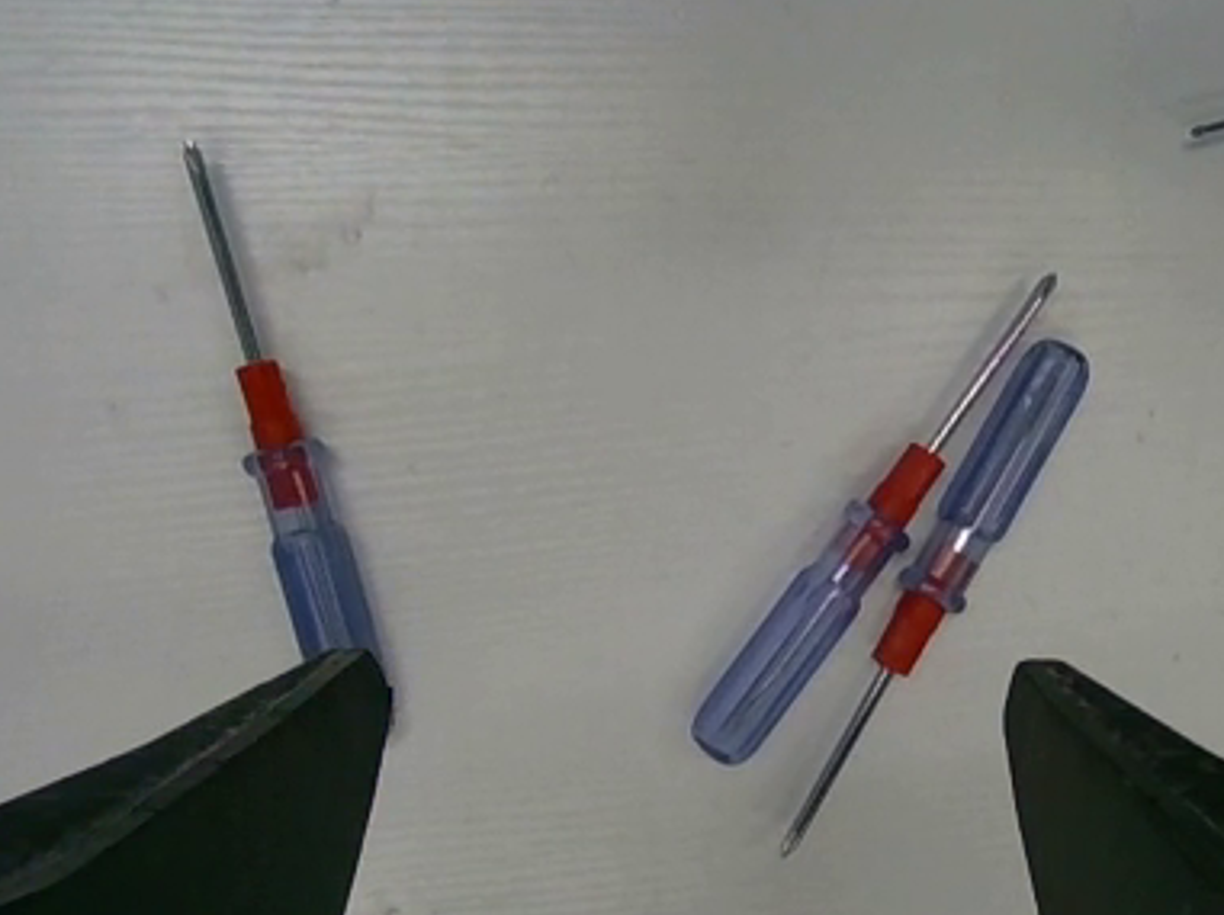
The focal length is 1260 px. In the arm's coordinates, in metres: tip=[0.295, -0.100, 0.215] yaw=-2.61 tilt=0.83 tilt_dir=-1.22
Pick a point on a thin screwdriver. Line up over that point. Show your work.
Thin screwdriver: at (287, 463)
Spot straight below the gripper: (583, 551)
Offset right in the image ≈ -0.074 m
Offset up in the image ≈ 0.024 m
Image right, in the arm's axes = (cos(yaw), sin(yaw)) = (cos(-2.61), sin(-2.61)) = (-0.862, -0.507)
Image up, in the arm's axes = (-sin(yaw), cos(yaw)) = (0.507, -0.862)
Move = offset right × image right + offset up × image up = -0.074 × (-0.862, -0.507) + 0.024 × (0.507, -0.862) = (0.076, 0.017) m
New position = tip + move = (0.295, -0.100) + (0.076, 0.017) = (0.371, -0.083) m
Distance to move = √(0.076² + 0.017²) = 0.078 m
Lined up already (within 0.02 m)? 0.078 ≥ 0.02, so no
